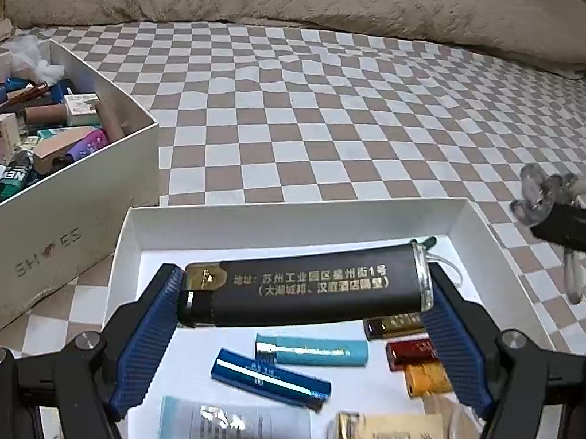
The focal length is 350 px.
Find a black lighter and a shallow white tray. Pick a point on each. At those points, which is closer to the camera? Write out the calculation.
Black lighter: pixel (309, 294), depth ≈ 9.9 cm
Shallow white tray: pixel (300, 213), depth ≈ 29.3 cm
Depths: 9.9 < 29.3
Closer to the camera: black lighter
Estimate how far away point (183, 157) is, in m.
0.388
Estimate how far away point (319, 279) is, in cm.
10.2
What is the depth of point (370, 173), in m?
0.407
